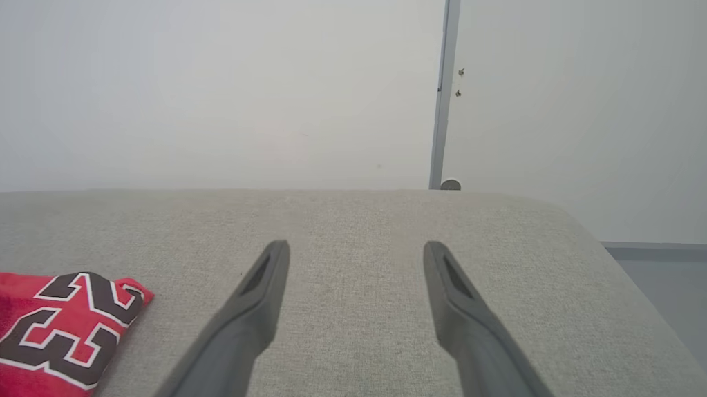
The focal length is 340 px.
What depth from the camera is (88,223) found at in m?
0.410

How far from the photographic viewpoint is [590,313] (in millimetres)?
288

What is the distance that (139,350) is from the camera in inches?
10.06

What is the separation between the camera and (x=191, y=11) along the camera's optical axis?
1.758 feet

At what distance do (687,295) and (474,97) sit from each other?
675 millimetres

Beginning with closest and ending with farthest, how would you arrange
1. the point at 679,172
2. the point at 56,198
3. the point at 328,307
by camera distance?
the point at 328,307, the point at 56,198, the point at 679,172

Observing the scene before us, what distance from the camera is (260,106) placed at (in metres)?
0.619

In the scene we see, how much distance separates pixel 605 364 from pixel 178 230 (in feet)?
1.367

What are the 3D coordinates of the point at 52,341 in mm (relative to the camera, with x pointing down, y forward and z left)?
(97, 224, 203)

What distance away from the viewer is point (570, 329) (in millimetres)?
274

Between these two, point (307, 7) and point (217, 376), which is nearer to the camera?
point (217, 376)

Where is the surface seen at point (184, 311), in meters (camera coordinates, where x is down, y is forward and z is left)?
(0.094, 0.285, 0.141)

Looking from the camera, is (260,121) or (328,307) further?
(260,121)

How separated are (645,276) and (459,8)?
0.768 meters

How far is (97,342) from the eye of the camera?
0.236 meters

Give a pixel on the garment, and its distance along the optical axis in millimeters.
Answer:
[28,343], 218 millimeters

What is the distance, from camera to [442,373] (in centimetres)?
24.0

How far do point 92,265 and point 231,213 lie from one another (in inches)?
5.77
